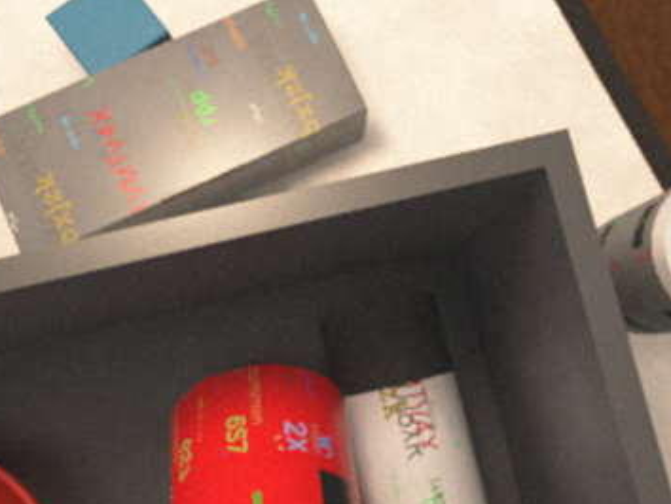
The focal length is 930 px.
- Identify the one closer to the camera: the spot at pixel 69,205 or the spot at pixel 338,154. Reply in plain English.
- Comparing the spot at pixel 69,205 with the spot at pixel 338,154, the nearer to the camera is the spot at pixel 69,205.
- The box located at 175,126 is how far from the camera? Reply in plain English.
- The range from the camera to the box located at 175,126 is 44.6 centimeters.
- How far do you reckon the spot at pixel 93,431 is from the box located at 175,126? Reply in plain English.
- distance from the spot at pixel 93,431 to the box located at 175,126 is roughly 16.8 centimeters
- How much distance separates the camera from the spot at pixel 93,431? Reply in plain English.
- The range from the camera to the spot at pixel 93,431 is 49.2 centimeters.
